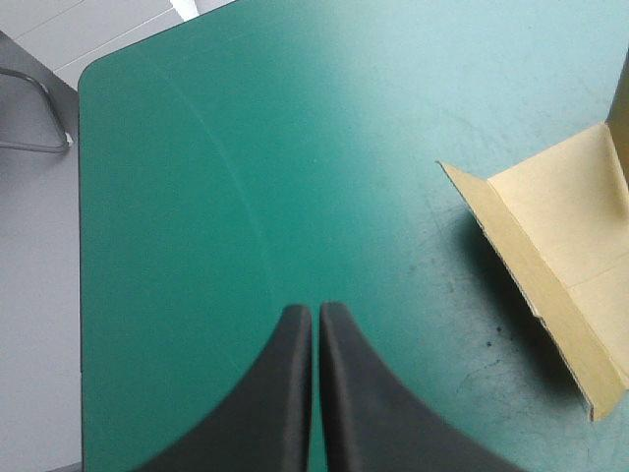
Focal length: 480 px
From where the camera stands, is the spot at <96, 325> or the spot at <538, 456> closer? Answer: the spot at <538, 456>
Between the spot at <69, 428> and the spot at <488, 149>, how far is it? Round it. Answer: 1.5 m
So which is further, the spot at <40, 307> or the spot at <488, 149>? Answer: the spot at <40, 307>
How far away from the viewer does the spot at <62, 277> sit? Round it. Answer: 1.6 m
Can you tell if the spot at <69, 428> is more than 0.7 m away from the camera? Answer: yes
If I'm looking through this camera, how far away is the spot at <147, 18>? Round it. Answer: 1.5 m
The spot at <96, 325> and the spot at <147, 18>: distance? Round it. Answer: 1.2 m
